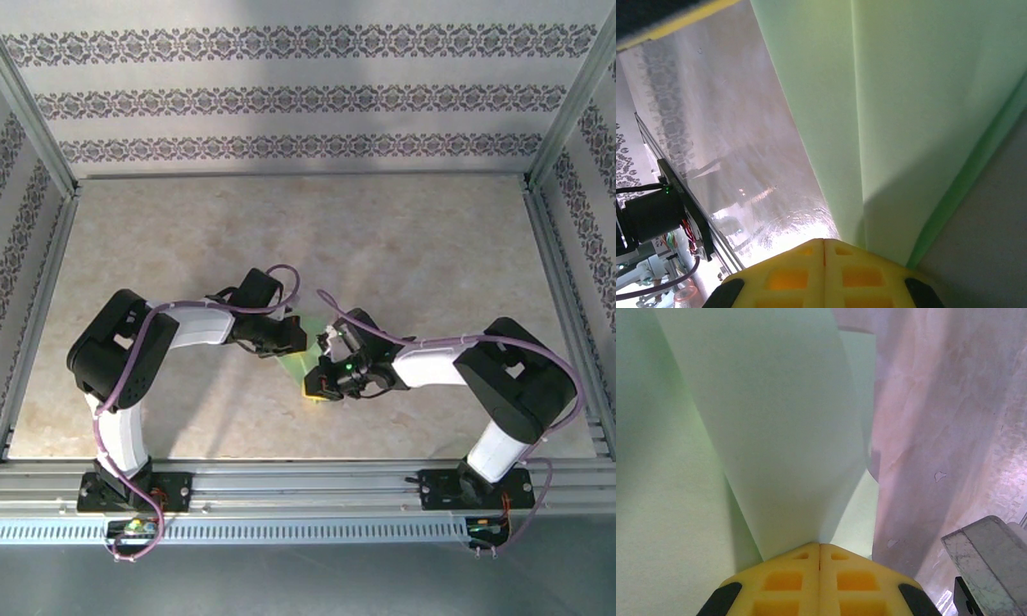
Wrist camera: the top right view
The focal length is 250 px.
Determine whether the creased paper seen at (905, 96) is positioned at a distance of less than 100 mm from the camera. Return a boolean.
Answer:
true
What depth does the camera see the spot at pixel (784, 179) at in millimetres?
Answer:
116 mm
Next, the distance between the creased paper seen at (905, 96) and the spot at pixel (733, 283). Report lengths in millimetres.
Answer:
62 mm
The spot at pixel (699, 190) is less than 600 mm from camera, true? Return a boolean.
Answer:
true
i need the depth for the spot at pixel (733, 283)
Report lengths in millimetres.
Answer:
62 mm
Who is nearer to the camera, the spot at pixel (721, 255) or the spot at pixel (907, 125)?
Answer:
the spot at pixel (907, 125)
